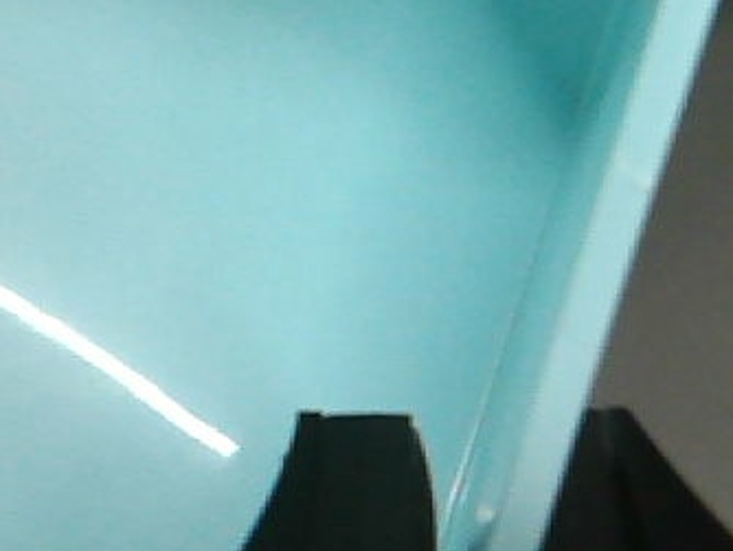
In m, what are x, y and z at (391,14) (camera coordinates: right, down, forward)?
(0.005, -0.048, 0.197)

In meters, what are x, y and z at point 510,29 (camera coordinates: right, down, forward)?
(0.026, -0.045, 0.195)

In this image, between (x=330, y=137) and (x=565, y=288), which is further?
(x=330, y=137)

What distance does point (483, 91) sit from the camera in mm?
197

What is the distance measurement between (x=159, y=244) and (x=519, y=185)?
6.6 centimetres

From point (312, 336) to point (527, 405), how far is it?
0.103 meters

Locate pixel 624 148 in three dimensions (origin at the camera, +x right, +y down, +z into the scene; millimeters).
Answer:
(25, -13, 105)

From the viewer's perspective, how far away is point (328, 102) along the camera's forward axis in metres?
0.198

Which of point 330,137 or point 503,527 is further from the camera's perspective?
point 330,137

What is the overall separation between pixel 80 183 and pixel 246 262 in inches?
1.32

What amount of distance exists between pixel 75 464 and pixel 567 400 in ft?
0.446

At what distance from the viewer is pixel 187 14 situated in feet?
0.648

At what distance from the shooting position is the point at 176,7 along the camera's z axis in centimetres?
19.8

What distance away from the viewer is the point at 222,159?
0.199 m

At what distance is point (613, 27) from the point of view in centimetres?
19.0

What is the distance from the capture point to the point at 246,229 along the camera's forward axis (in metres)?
0.199

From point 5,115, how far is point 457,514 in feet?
0.369

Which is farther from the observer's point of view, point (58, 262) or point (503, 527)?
point (58, 262)

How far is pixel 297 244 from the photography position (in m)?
0.198

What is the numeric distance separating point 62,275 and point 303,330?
46 mm

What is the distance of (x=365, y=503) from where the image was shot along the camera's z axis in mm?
94
